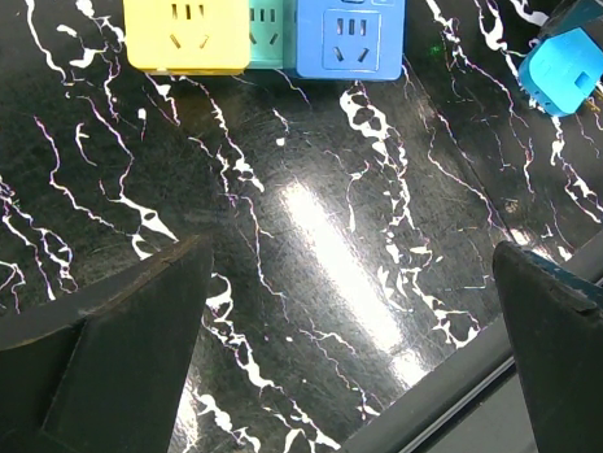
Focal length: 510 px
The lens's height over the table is fourteen inches.
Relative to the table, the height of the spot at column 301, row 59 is three inches.
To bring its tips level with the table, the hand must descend eight inches.
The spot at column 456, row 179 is zero inches above the table.
